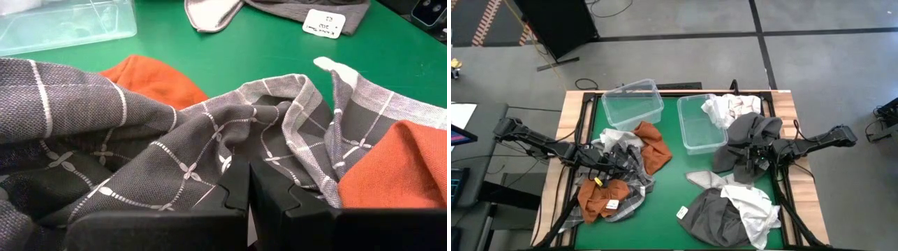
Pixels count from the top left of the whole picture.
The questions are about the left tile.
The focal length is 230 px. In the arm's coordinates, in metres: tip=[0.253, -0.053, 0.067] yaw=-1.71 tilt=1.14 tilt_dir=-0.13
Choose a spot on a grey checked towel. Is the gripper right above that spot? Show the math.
Grey checked towel: at (208, 160)
Where the gripper would land: (242, 223)
Error right in the image ≈ -0.021 m
Error up in the image ≈ 0.017 m
Image right, in the arm's axes = (cos(yaw), sin(yaw)) = (cos(-1.71), sin(-1.71)) = (-0.139, -0.990)
Image up, in the arm's axes = (-sin(yaw), cos(yaw)) = (0.990, -0.139)
Move = error right · image right + error up · image up = -0.021 · (-0.139, -0.990) + 0.017 · (0.990, -0.139) = (0.020, 0.018) m
Goal = tip + move = (0.253, -0.053) + (0.020, 0.018) = (0.273, -0.035) m
Distance to move = √(0.020² + 0.018²) = 0.027 m
Lined up (within 0.02 m)? 0.027 ≥ 0.02, so no
